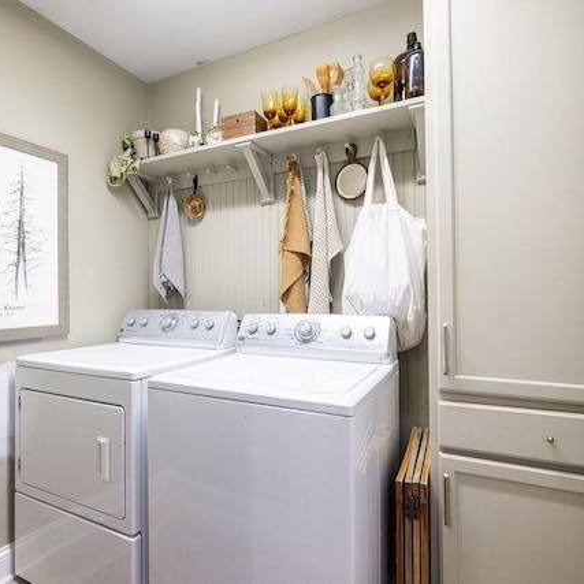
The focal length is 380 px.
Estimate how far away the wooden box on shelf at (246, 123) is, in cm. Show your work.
Edges: (221, 130), (266, 120)
Physical size ≈ 23.4 cm
Size in pixels = √((266 − 221)² + (130 − 120)²) = 46 px
Depth = focal length × physical size ÷ size in pixels = 380 × 23.4 ÷ 46 = 193.3 cm
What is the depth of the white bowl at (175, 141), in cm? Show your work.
Edges: (156, 142), (190, 142)
Physical size ≈ 18.7 cm
Size in pixels = 190 − 156 = 34 px
Depth = focal length × physical size ÷ size in pixels = 380 × 18.7 ÷ 34 = 209.0 cm
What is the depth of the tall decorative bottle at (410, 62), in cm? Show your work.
Edges: (409, 32), (409, 98)
Physical size ≈ 26.5 cm
Size in pixels = 98 − 32 = 66 px
Depth = focal length × physical size ÷ size in pixels = 380 × 26.5 ÷ 66 = 152.6 cm
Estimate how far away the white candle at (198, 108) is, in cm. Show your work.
Edges: (198, 87), (198, 135)
Physical size ≈ 27.5 cm
Size in pixels = 135 − 87 = 48 px
Depth = focal length × physical size ÷ size in pixels = 380 × 27.5 ÷ 48 = 217.7 cm
